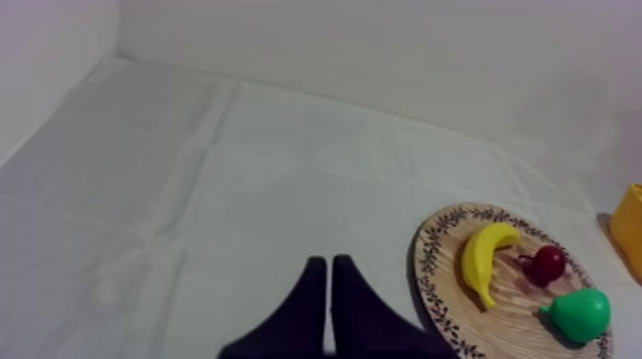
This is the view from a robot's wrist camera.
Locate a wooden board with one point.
column 516, row 325
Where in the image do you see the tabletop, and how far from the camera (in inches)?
column 191, row 191, 15.7 in
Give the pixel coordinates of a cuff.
I don't see the cuff anywhere in the frame.
